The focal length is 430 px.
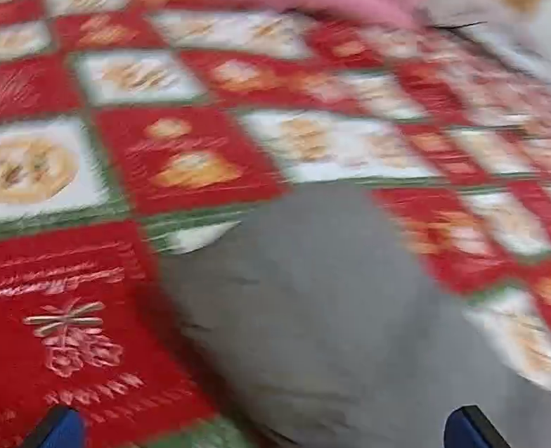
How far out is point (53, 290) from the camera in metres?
0.156

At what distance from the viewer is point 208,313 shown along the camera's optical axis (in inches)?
6.51

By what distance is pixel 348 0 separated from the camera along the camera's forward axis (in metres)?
0.562

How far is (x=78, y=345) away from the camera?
0.145m

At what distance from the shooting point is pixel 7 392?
4.76 inches

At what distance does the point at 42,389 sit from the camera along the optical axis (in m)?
0.128

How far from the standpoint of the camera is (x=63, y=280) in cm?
16.1

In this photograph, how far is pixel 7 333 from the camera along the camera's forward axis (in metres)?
0.136

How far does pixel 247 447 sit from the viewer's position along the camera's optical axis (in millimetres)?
142

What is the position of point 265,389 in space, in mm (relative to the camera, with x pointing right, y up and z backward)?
(-4, -60, -151)
